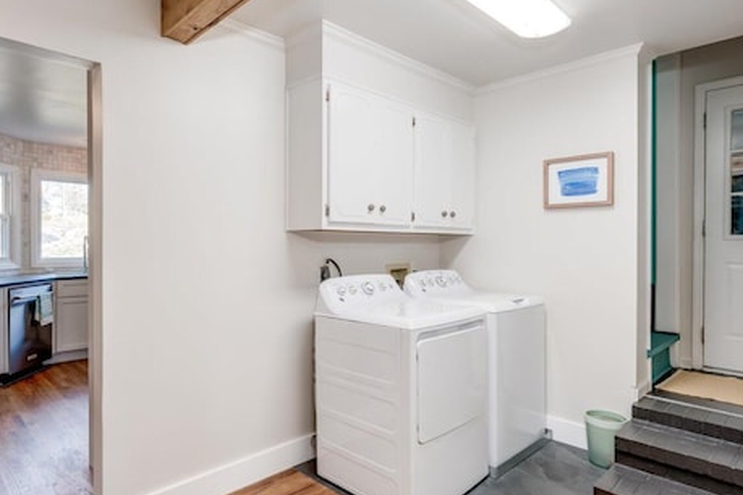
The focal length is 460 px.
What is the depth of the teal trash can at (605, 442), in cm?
264.1
